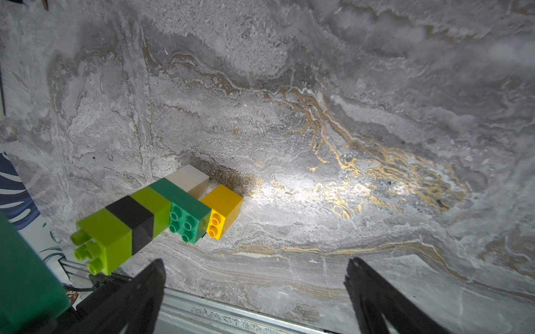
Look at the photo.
Q: Shove the yellow brick at <223, 201> toward the black lego brick at <132, 213>: does it go right or left in this picture?
Options: left | right
A: left
Q: Seen through the back of a slide of this image, which side holds the black lego brick at <132, 213>, left or right?
Options: left | right
A: right
